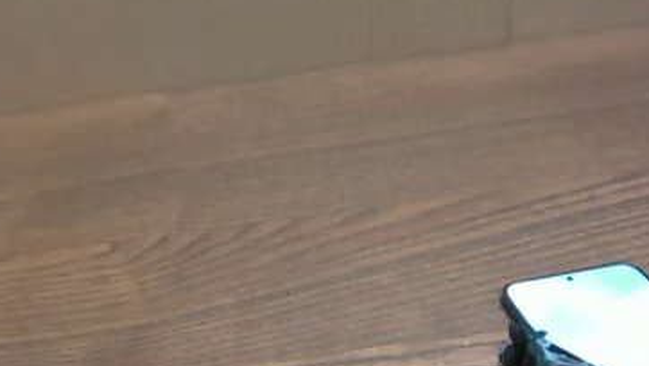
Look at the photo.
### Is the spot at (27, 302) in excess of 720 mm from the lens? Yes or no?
no

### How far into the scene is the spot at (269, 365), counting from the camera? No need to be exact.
around 30 cm

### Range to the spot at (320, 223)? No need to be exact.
around 40 cm

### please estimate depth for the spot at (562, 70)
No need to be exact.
around 58 cm

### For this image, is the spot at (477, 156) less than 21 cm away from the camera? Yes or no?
no

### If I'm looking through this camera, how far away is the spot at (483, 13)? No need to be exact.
around 63 cm

